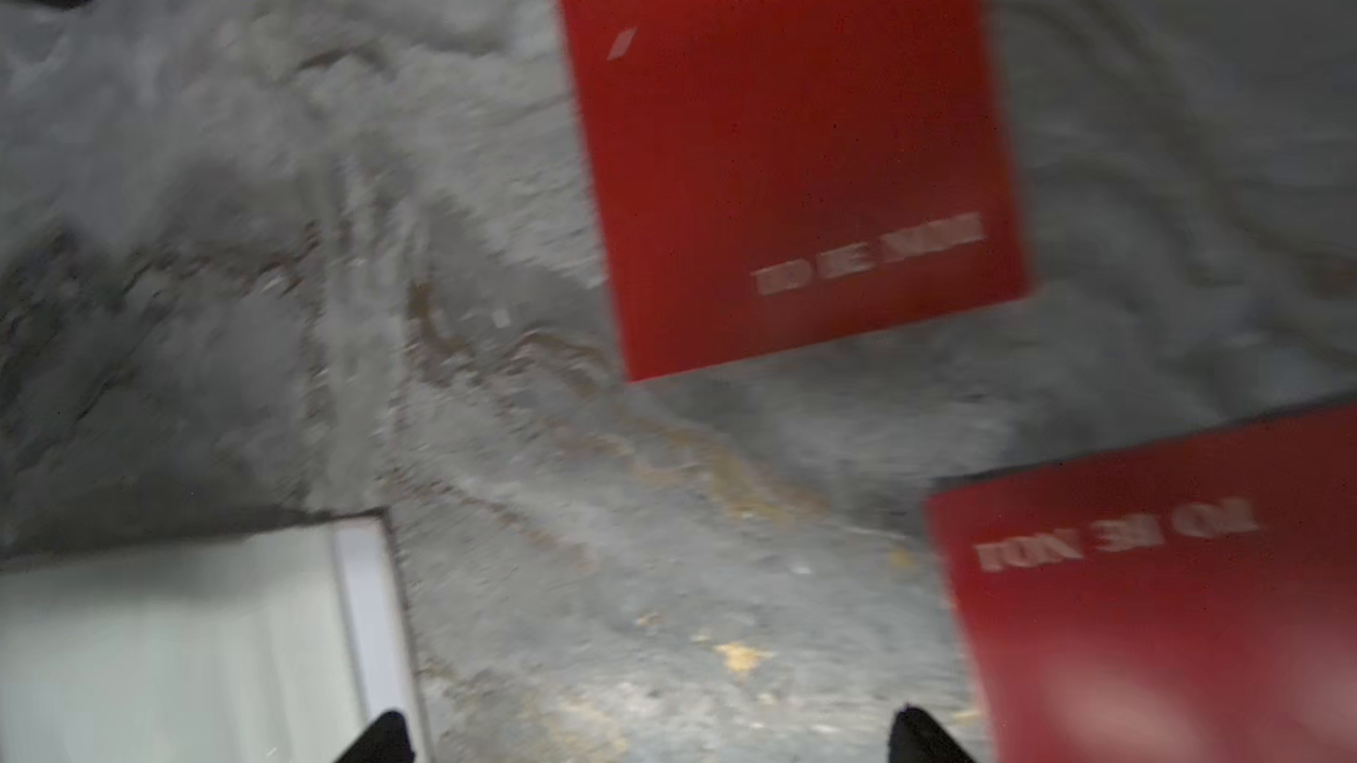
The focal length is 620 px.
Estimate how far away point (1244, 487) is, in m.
0.12
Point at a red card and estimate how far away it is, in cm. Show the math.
Pixel: (790, 112)
Opposite edges: (583, 119), (983, 45)
Size in pixels = √((983 − 583)² + (119 − 45)²) = 407 px
True size ≈ 9.2 cm
Depth = focal length × true size ÷ size in pixels = 620 × 9.2 ÷ 407 = 14.0 cm
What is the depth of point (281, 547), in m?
0.21
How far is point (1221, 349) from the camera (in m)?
0.12
